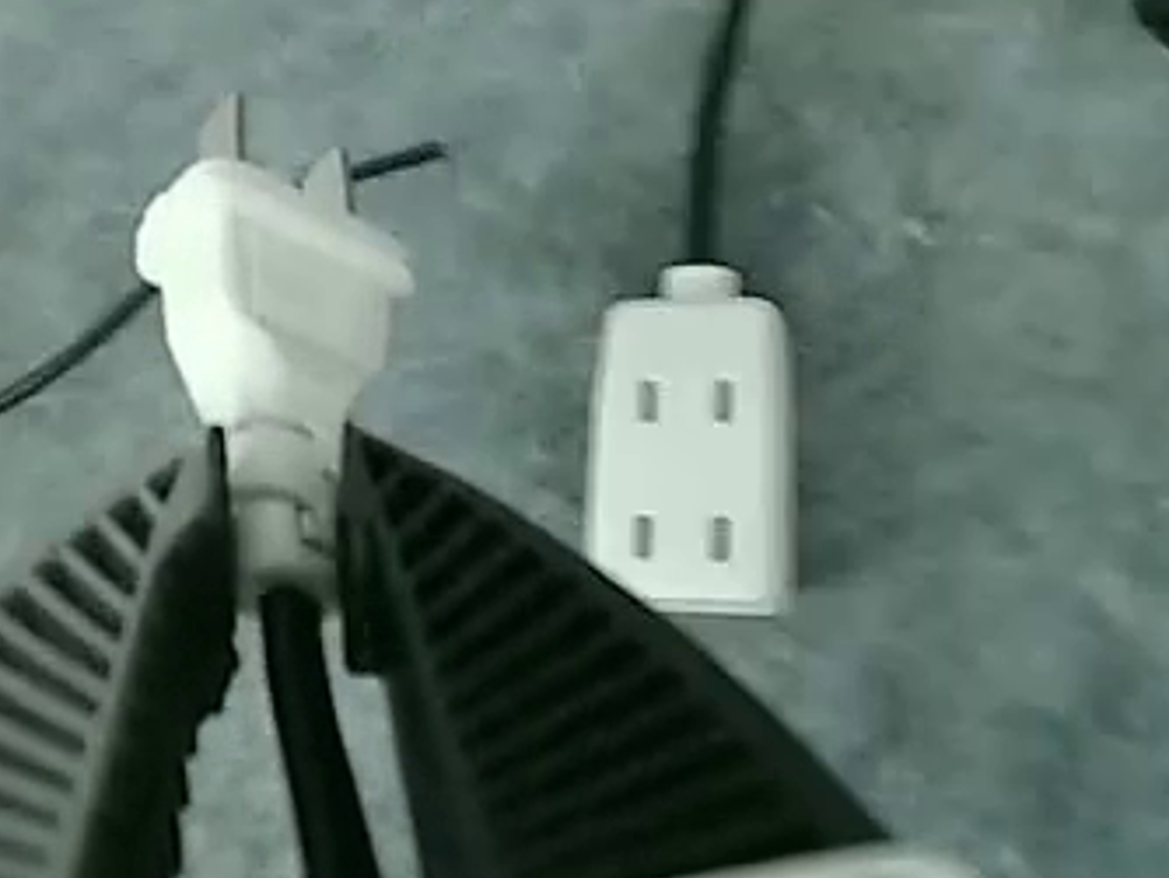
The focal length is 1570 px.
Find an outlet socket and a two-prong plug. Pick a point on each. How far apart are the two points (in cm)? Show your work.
Outlet socket: pixel (694, 452), depth: about 24.9 cm
Two-prong plug: pixel (271, 281), depth: about 13.7 cm
Offset across the image: about 6.5 cm
Depth offset = 24.9 - 13.7 = 11.2 cm
Distance = sqrt(offset across the image^2 + depth offset^2) = sqrt(6.5^2 + 11.2^2) = 12.9 cm
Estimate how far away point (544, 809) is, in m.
0.085
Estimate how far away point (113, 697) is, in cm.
9.4
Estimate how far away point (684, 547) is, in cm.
24.5
